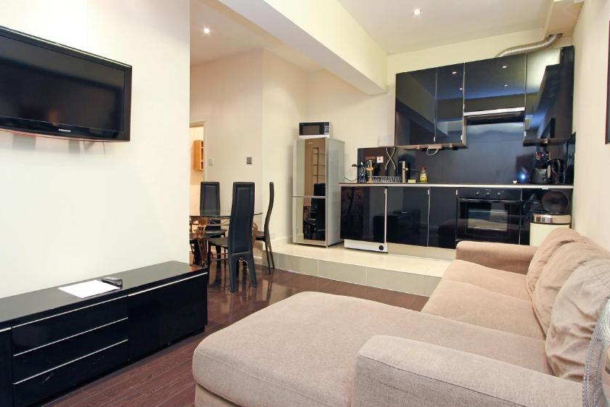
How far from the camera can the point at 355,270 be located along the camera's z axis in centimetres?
390

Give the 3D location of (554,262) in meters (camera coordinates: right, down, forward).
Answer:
(1.30, 0.30, 1.76)

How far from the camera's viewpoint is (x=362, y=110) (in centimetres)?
548

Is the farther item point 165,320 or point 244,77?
point 244,77

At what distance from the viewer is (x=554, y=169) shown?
12.6 ft

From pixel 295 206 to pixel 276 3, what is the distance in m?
3.18

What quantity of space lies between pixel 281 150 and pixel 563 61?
3.72 metres

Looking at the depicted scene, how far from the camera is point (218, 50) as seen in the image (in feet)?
16.4

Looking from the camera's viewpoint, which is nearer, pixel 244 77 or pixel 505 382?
pixel 505 382

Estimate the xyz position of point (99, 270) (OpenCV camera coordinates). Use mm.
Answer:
(-1494, 487, 2429)

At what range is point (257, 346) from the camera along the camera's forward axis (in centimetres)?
133

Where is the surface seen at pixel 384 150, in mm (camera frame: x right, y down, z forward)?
(1249, -845, 5219)

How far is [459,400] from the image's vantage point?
0.81 m

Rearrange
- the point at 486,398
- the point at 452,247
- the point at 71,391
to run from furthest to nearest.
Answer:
the point at 452,247, the point at 71,391, the point at 486,398

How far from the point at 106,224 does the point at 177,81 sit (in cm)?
136

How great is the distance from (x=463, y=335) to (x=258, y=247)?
3826 mm

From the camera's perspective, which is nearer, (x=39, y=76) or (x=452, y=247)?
(x=39, y=76)

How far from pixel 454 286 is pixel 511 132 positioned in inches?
129

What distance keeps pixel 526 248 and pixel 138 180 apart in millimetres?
3089

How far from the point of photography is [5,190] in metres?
1.92

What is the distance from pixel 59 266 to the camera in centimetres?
219

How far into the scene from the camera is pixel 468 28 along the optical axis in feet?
13.9

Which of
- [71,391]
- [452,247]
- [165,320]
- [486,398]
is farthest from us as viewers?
[452,247]
